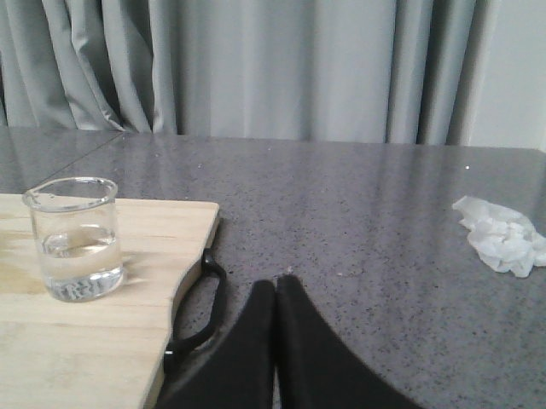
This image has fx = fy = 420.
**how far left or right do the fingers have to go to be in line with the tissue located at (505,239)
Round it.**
Right by 0.19 m.

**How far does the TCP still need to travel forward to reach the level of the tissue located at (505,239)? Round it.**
~0.20 m.

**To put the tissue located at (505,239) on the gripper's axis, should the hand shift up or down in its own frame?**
Down.

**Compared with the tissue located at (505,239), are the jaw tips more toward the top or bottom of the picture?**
Bottom.

